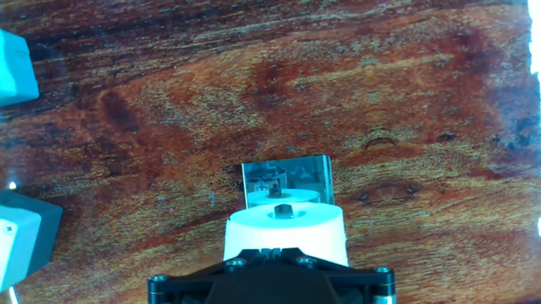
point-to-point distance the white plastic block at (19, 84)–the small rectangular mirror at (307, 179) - 32.6 cm.
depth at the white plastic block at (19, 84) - 40.2 cm.
